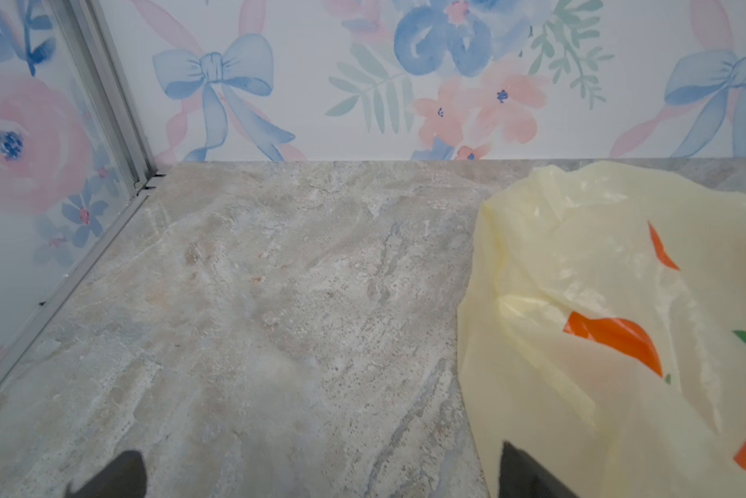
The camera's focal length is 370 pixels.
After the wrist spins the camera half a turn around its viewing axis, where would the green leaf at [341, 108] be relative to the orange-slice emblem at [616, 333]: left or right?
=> right
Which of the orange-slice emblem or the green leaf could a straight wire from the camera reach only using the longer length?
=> the green leaf
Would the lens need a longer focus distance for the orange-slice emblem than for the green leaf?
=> no
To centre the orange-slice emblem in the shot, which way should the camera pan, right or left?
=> right
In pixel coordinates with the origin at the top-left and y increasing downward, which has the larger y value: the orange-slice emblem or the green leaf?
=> the orange-slice emblem
